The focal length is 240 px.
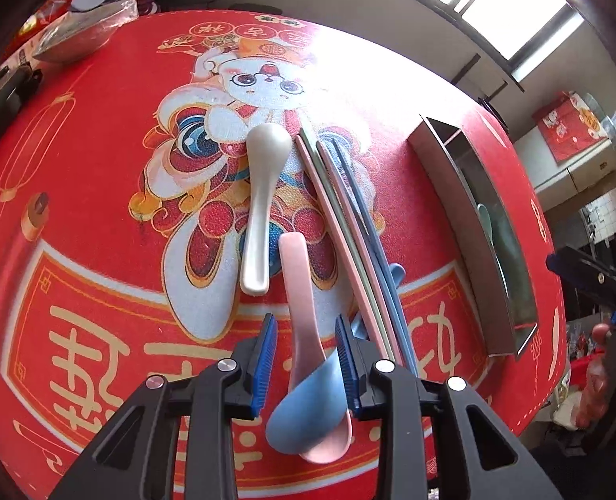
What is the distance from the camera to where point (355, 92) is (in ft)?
0.859

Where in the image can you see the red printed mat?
(89, 215)

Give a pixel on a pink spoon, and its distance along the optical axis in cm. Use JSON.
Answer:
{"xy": [303, 295], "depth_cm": 13.5}

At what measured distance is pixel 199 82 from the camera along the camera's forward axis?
191 mm

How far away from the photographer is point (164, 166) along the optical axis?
0.152 metres

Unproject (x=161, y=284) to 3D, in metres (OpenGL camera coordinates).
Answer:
(-0.089, -0.021, -0.128)

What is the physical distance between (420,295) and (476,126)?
47.9 centimetres

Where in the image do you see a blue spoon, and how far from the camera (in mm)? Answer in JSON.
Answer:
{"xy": [307, 402], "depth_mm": 107}

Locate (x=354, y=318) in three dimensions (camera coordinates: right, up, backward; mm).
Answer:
(31, -45, -155)

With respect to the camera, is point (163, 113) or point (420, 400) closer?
point (420, 400)

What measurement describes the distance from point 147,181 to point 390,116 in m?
0.280

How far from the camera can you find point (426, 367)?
0.166 metres

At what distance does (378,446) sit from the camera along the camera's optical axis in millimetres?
132

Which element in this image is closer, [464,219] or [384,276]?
[384,276]

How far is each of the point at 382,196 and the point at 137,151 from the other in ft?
0.697

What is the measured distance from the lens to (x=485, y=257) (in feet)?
0.623

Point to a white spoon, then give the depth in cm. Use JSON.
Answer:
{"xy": [261, 208], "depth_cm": 15.8}

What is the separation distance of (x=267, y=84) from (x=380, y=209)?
0.584 feet

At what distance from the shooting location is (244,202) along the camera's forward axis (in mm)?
164

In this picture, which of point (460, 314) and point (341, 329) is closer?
point (341, 329)

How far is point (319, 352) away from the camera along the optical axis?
0.128 meters
